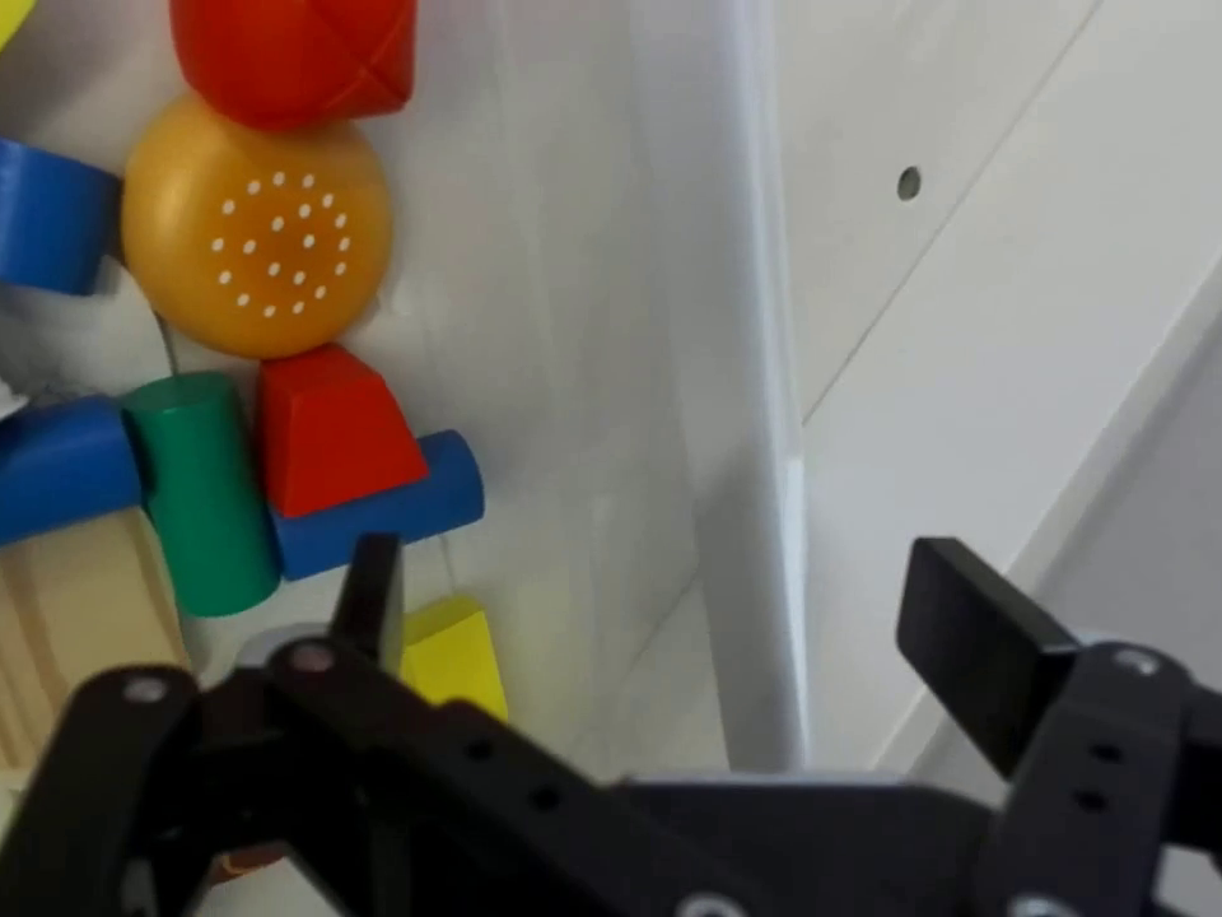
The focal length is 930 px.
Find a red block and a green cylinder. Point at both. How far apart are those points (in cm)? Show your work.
Red block: at (340, 450), depth ≈ 23.9 cm
Green cylinder: at (187, 428), depth ≈ 23.1 cm
Gap in the image plane ≈ 3.7 cm
Depth gap = 23.9 − 23.1 = 0.8 cm
Straight-line distance = √(gap in the image plane² + depth gap²) = √(3.7² + 0.8²) = 3.8 cm
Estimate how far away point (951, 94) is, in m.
0.374
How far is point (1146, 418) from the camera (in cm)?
31.5
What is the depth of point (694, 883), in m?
0.072
